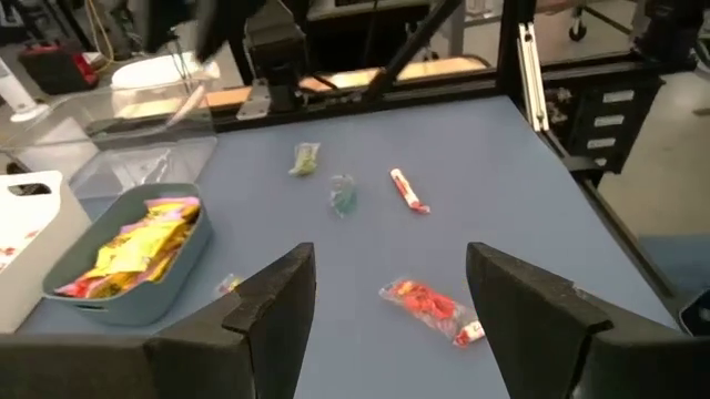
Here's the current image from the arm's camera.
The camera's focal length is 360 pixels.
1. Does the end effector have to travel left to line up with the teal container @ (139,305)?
yep
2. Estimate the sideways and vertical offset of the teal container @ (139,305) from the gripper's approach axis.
left 20.5 centimeters, down 13.8 centimeters
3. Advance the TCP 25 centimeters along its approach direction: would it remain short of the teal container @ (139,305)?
nope
